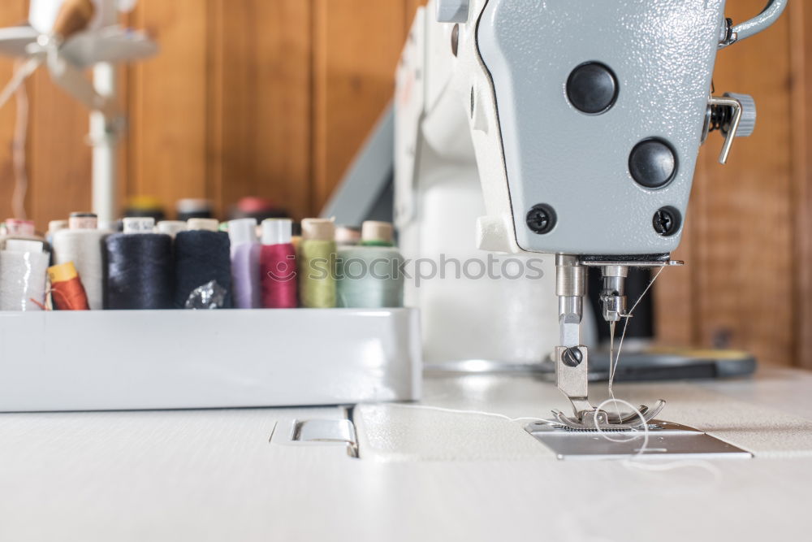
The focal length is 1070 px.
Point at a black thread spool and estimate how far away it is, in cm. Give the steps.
Position in the image: (139, 267)
Opposite edges: (137, 218), (140, 309)
Span in pixels = √((140 − 137)² + (309 − 218)²) = 91 px
True span ≈ 4.0 cm
Depth = focal length × true span / span in pixels = 1070 × 4.0 / 91 = 47.0 cm
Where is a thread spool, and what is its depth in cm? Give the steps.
Position in the image: (84, 254)
Opposite edges: (73, 214), (99, 310)
Span in pixels = √((99 − 73)² + (310 − 214)²) = 99 px
True span ≈ 4.5 cm
Depth = focal length × true span / span in pixels = 1070 × 4.5 / 99 = 48.6 cm
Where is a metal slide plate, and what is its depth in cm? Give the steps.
Position in the image: (633, 441)
Opposite edges: (524, 428), (752, 454)
Span in pixels = √((752 − 524)² + (454 − 428)²) = 229 px
True span ≈ 8.4 cm
Depth = focal length × true span / span in pixels = 1070 × 8.4 / 229 = 39.2 cm
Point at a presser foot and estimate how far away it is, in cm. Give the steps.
Position in the image: (608, 419)
Opposite edges: (556, 422), (662, 409)
Span in pixels = √((662 − 556)² + (422 − 409)²) = 107 px
True span ≈ 4.1 cm
Depth = focal length × true span / span in pixels = 1070 × 4.1 / 107 = 41.0 cm
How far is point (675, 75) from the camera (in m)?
0.397
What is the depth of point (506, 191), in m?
0.403
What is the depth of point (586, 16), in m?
0.391
